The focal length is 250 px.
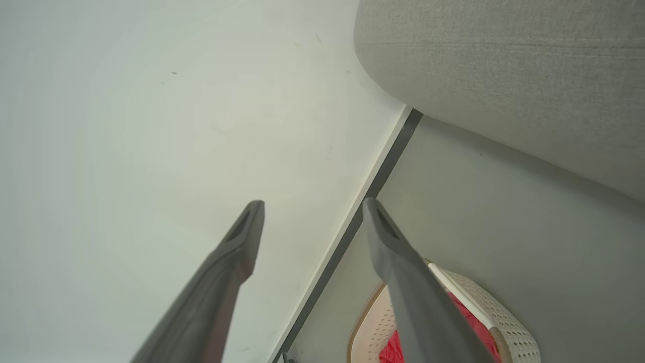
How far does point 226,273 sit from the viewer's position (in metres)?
0.083

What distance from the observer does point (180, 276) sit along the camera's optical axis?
29.75 inches

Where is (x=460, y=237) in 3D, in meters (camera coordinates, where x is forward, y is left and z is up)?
(0.526, -0.297, -0.080)

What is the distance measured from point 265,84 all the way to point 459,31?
0.446m

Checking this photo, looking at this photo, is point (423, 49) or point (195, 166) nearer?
point (423, 49)

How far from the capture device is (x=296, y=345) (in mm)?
973

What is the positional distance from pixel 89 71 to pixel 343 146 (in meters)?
0.585

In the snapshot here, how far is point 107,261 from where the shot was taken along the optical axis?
0.674m

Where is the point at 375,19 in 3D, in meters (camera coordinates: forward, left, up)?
(0.353, -0.078, 0.266)

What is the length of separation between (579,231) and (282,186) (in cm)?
62.1

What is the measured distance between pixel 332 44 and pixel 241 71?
218 mm

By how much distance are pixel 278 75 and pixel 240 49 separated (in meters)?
0.094

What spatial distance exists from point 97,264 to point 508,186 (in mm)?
1039

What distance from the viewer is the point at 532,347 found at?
36.3 centimetres

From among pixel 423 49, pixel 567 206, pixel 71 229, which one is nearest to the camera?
pixel 423 49

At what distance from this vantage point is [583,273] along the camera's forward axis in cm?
34.5

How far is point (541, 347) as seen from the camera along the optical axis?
36.5 cm

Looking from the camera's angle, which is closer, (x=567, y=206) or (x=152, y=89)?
(x=567, y=206)

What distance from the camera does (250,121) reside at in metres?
0.598

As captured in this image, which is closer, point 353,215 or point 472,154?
point 472,154

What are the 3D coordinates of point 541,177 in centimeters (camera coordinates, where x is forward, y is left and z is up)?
(42.0, -38.6, 4.2)

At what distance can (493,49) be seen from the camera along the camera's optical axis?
200mm

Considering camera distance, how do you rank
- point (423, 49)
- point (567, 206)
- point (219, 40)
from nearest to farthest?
1. point (423, 49)
2. point (567, 206)
3. point (219, 40)
